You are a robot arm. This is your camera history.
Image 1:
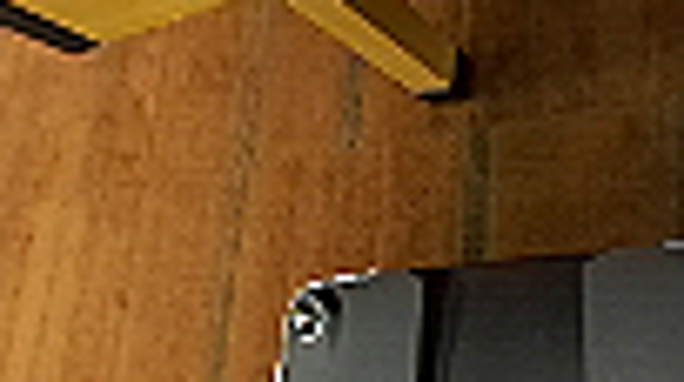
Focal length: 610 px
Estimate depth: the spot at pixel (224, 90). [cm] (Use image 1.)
~163.4 centimetres
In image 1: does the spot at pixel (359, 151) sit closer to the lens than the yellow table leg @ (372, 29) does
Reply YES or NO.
NO
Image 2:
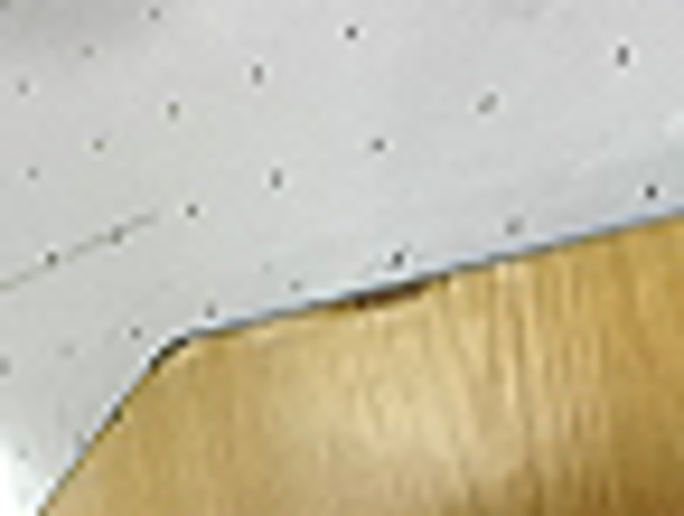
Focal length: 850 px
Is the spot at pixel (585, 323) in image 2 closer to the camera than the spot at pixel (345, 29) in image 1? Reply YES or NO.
YES
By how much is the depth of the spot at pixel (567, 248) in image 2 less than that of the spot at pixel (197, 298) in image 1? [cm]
132.1 centimetres
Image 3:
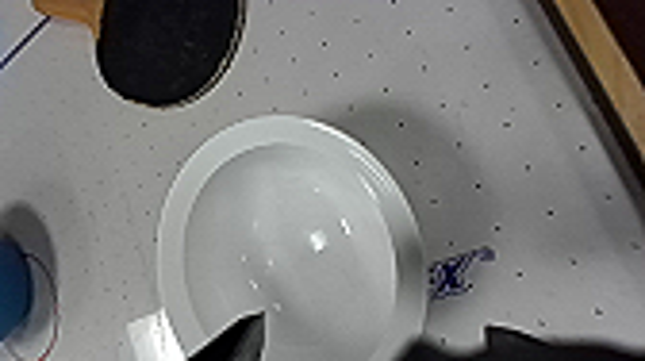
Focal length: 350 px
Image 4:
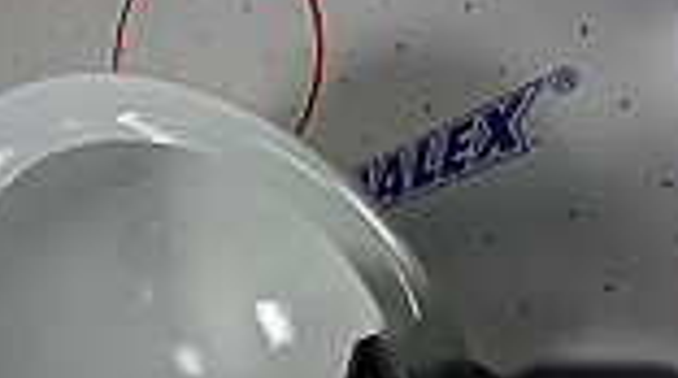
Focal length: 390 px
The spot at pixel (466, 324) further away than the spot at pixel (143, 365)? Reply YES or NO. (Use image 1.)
NO
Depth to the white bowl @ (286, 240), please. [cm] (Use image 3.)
~23.1 centimetres
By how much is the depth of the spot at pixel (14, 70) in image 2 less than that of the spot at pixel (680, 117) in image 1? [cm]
61.1 centimetres
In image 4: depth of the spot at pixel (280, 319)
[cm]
~14.5 centimetres
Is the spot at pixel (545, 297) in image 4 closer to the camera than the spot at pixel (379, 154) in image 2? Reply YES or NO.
YES
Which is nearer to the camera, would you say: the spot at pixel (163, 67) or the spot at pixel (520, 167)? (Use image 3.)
The spot at pixel (520, 167)
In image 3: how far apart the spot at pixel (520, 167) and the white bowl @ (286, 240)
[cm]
~14.4 centimetres
